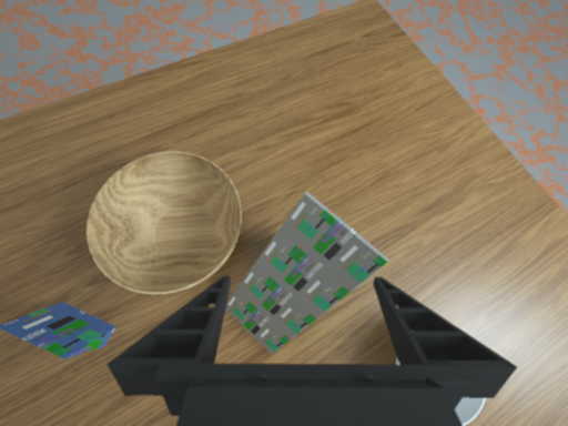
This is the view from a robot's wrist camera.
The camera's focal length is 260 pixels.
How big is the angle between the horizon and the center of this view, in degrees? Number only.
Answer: 71
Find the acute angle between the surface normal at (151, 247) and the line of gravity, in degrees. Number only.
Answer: 44
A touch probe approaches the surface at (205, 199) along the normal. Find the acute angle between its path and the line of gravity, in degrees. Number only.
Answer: 48
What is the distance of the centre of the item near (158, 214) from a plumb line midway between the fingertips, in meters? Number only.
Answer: 0.144
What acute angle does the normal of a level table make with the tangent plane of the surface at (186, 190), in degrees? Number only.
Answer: 40
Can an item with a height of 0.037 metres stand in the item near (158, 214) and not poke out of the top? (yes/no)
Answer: yes
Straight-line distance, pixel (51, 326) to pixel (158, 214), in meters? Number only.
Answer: 0.156
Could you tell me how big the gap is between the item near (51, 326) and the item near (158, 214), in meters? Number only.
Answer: 0.072
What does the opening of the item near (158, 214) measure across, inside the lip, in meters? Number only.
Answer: 0.155
